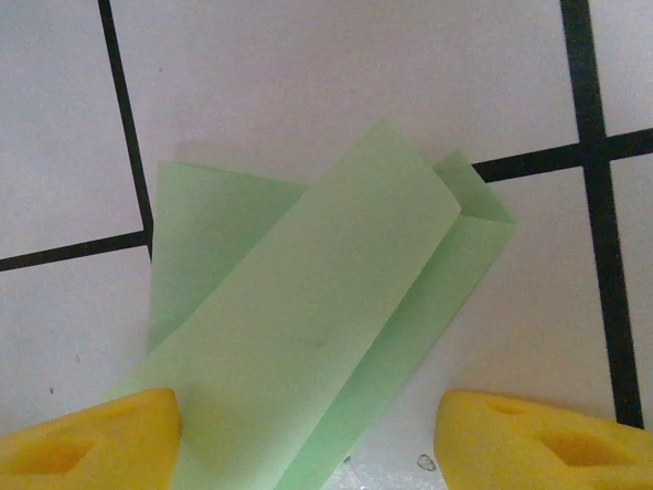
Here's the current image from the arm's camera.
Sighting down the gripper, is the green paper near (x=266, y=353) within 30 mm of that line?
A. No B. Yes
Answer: B
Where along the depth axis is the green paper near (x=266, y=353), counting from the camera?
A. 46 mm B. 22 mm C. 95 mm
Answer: C
